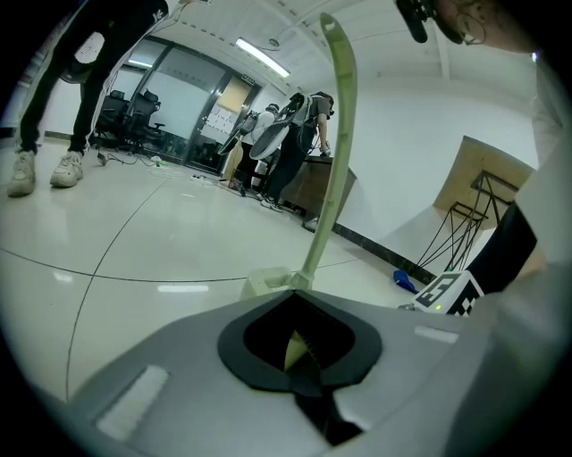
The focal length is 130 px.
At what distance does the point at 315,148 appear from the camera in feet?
6.728

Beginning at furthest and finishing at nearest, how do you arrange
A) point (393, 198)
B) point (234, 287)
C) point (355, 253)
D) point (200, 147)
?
point (200, 147) > point (393, 198) > point (355, 253) > point (234, 287)

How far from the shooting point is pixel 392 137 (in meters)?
1.198

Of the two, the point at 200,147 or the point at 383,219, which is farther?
the point at 200,147

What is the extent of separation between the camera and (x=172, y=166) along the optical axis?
1.551 metres

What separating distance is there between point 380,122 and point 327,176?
3.859ft

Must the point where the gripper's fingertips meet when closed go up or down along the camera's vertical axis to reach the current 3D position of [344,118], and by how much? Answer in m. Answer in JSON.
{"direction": "up", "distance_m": 0.159}

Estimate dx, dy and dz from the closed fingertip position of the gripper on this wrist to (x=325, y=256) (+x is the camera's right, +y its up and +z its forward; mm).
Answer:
(167, -94, 517)

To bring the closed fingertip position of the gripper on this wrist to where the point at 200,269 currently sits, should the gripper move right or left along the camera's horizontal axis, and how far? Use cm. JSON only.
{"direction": "left", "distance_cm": 18.7}

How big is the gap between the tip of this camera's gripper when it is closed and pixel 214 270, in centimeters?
22.1

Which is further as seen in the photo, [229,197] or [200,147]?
[200,147]

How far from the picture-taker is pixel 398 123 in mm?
1139

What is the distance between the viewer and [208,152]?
2573 millimetres

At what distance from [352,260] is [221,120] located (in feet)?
11.951

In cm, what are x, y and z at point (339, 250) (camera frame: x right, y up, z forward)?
(32.7, -16.0, 84.8)

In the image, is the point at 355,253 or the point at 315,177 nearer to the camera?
the point at 355,253

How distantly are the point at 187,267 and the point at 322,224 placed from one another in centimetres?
26.4

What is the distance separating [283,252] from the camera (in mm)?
491

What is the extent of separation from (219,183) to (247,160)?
21.90 inches

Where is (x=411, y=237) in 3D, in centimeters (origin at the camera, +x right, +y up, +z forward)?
(116.7, -11.3, 102.7)

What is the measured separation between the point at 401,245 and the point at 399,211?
1.152ft

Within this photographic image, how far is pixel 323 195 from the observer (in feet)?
4.211

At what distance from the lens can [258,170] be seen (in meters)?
2.799

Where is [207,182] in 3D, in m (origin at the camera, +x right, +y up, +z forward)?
(-0.845, 0.453, 1.238)

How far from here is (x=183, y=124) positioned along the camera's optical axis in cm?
198.4

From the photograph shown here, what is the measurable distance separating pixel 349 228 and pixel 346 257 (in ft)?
2.779

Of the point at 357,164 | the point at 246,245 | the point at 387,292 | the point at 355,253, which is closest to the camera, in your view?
the point at 246,245
